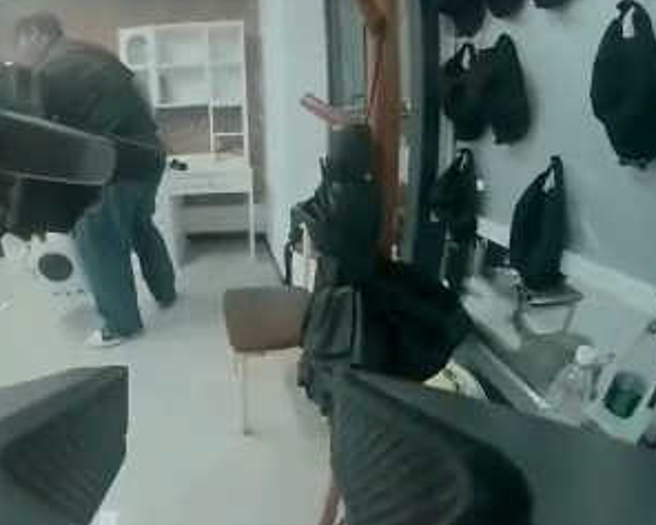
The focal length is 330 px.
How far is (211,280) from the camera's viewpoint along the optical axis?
2260mm

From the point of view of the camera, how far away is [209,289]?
2148 mm

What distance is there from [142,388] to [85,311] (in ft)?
2.730

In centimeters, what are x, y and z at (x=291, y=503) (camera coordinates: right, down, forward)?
(-7.0, 73.6, 94.4)

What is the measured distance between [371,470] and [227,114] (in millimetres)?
2794

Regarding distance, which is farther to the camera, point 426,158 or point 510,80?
point 426,158

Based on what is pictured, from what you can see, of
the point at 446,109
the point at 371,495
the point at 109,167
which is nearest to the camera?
the point at 371,495

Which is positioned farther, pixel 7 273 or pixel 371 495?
pixel 7 273

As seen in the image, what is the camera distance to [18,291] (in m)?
1.717

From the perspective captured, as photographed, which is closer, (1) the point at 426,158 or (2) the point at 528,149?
(2) the point at 528,149

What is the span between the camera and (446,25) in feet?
2.905

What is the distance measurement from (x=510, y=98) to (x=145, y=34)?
2600 millimetres

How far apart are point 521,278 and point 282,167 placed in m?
1.522

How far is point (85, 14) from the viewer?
6.094 feet

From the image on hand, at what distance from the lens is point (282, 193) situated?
2049mm

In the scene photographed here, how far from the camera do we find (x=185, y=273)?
91.42 inches

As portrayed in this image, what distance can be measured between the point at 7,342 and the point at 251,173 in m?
1.958

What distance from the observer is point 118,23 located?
78.45 inches

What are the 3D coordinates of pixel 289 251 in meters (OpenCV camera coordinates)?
(-0.214, -0.060, 1.894)

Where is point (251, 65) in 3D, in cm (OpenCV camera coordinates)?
(-55.4, -159.6, 237.5)

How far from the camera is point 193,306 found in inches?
75.82

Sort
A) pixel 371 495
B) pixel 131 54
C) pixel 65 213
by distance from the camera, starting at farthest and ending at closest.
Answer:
pixel 131 54 → pixel 65 213 → pixel 371 495

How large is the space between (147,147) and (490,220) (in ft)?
3.160
